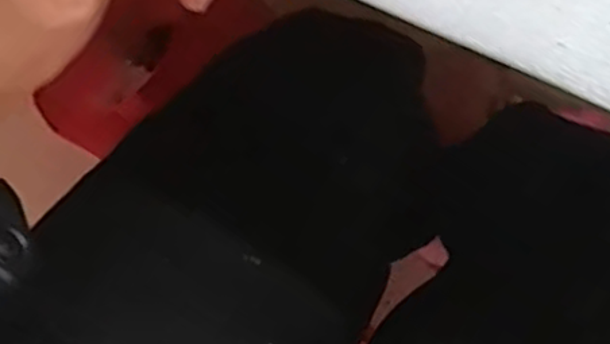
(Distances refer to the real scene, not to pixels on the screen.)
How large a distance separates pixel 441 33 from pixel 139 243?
0.264m

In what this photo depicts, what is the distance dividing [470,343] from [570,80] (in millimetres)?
236

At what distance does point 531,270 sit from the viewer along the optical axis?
0.461m

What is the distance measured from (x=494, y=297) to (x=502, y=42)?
238 mm

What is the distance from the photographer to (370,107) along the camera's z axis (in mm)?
496

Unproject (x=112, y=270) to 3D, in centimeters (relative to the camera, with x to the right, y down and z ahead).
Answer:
(-10.6, 5.5, 46.4)

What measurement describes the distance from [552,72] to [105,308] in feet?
0.979

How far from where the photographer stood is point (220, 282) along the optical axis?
48.0 centimetres

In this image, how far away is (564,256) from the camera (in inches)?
17.94

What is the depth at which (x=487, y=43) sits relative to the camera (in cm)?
26.0

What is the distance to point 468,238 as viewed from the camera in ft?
1.584

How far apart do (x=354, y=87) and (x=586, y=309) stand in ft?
0.624

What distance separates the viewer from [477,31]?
0.261 metres

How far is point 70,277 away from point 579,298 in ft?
0.922

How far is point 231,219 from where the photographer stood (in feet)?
1.599

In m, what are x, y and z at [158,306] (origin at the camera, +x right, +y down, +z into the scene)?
(-0.083, 0.077, 0.470)

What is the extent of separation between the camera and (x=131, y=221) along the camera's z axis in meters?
0.472

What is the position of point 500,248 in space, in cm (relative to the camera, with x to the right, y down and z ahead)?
(11.7, 4.6, 47.5)
